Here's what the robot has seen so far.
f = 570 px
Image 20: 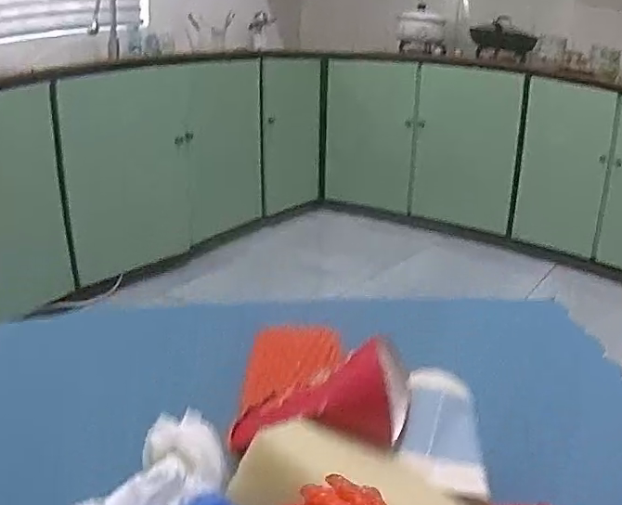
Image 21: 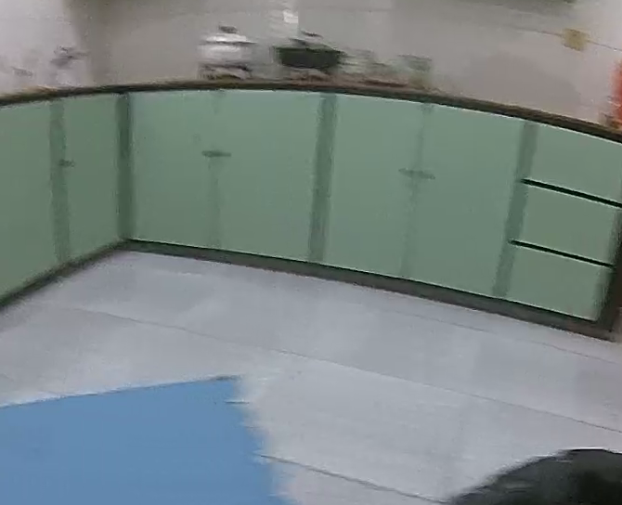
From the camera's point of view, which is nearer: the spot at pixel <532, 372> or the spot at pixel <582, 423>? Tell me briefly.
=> The spot at pixel <582, 423> sits closer.
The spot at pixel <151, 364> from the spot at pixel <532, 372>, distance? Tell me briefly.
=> About 1.11 m.
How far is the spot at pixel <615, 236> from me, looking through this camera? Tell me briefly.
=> 1.80 m or so.
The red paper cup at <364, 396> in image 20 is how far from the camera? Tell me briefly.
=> Somewhere near 0.24 m.
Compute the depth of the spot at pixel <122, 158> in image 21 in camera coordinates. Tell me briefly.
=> Maybe 2.43 m.
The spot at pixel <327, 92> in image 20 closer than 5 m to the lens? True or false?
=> True
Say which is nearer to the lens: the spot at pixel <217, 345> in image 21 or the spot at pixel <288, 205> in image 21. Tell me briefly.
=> That would be the spot at pixel <217, 345> in image 21.
